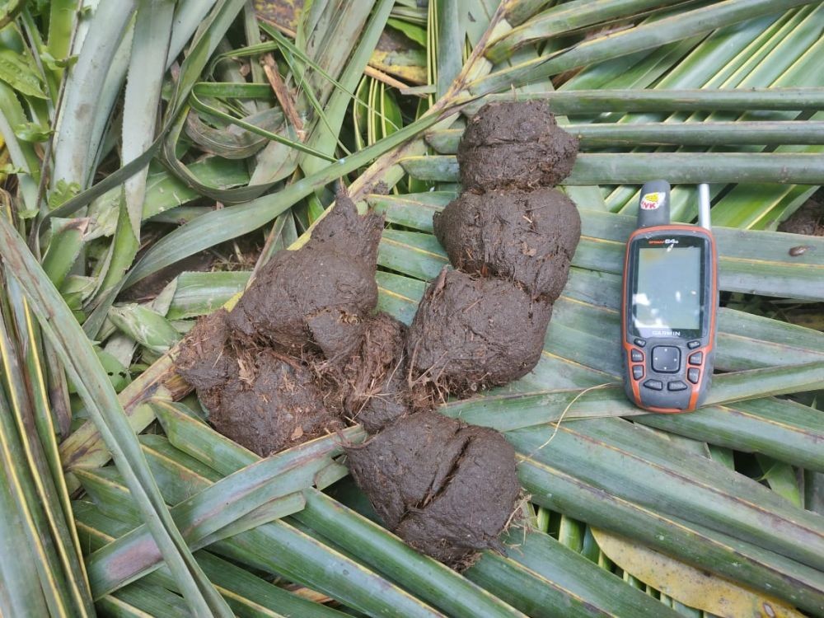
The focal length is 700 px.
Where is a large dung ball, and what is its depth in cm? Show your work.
Location: (439, 484)
Opposite edges: (348, 448), (508, 517)
Size in pixels = sqrt((508 - 348)^2 + (517 - 448)^2) = 174 px
True size ≈ 11.1 cm
Depth = focal length * true size / size in pixels = 700 * 11.1 / 174 = 44.7 cm
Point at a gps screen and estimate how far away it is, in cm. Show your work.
Location: (667, 290)
Opposite edges: (659, 334), (675, 245)
Size in pixels = sqrt((675 - 659)^2 + (334 - 245)^2) = 90 px
True size ≈ 6.1 cm
Depth = focal length * true size / size in pixels = 700 * 6.1 / 90 = 47.4 cm
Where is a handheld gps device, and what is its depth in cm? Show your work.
Location: (669, 306)
Opposite edges: (667, 411), (669, 185)
Size in pixels = sqrt((669 - 667)^2 + (411 - 185)^2) = 226 px
True size ≈ 15.2 cm
Depth = focal length * true size / size in pixels = 700 * 15.2 / 226 = 47.1 cm
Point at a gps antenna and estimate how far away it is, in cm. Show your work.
Location: (653, 204)
Opposite edges: (649, 227), (658, 180)
Size in pixels = sqrt((658 - 649)^2 + (227 - 180)^2) = 48 px
True size ≈ 3.3 cm
Depth = focal length * true size / size in pixels = 700 * 3.3 / 48 = 48.1 cm
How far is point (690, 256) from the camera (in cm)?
47.7
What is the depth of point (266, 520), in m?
0.45
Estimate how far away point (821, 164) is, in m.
0.47
